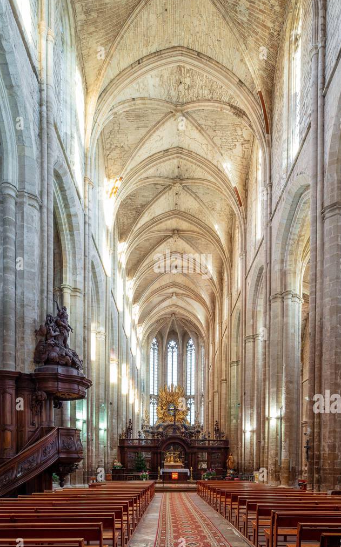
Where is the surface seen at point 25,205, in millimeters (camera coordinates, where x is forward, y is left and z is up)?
(12444, 3330, 1563)

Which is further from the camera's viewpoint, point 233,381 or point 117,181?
point 233,381

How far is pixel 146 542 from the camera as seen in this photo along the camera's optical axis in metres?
8.11

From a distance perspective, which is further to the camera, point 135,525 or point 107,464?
point 107,464

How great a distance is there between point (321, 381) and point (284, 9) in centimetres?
1389

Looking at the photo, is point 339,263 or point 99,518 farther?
point 339,263

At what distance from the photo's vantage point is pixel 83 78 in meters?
21.5

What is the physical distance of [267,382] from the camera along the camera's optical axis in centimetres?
2156

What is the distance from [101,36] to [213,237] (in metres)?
17.8

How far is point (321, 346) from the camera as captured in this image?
12.8 m

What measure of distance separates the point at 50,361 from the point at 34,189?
4069 millimetres

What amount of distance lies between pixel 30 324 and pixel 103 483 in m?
6.23

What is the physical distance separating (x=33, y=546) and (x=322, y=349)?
10158 mm

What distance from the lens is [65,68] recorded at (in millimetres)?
18142

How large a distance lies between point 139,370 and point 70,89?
37.2 m

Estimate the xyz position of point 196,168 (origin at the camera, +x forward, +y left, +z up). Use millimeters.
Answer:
(31061, -1504, 6076)

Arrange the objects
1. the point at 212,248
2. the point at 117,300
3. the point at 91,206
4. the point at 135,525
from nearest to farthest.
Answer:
the point at 135,525, the point at 91,206, the point at 117,300, the point at 212,248

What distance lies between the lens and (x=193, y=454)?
3290cm

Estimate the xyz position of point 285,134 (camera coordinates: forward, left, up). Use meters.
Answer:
(19.40, -4.16, 5.01)

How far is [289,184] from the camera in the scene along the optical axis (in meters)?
17.9

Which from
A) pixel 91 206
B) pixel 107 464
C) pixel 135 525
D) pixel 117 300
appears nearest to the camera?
pixel 135 525

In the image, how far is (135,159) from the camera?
28.6m

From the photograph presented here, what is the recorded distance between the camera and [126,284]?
4023 cm
